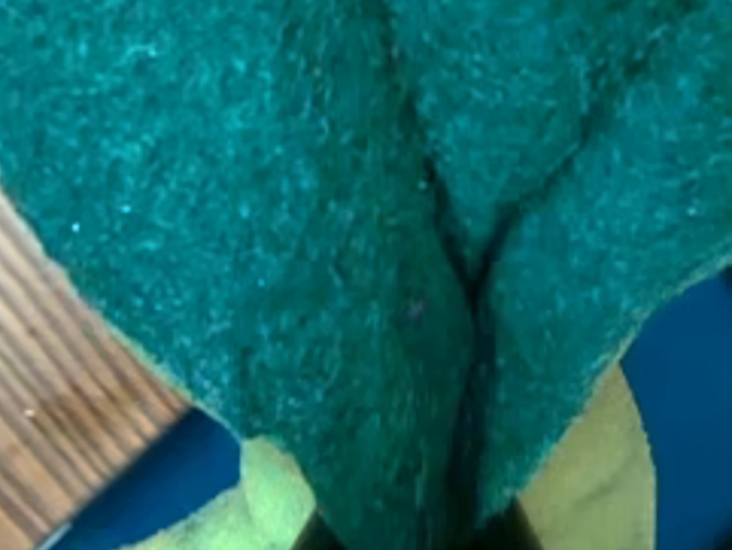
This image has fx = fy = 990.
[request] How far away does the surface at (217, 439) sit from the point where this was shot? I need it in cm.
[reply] 34.3
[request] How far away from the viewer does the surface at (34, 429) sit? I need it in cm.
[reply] 34.2
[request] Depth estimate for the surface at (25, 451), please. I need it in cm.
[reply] 34.3
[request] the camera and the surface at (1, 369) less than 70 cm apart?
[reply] yes
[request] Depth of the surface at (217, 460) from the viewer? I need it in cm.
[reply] 34.4
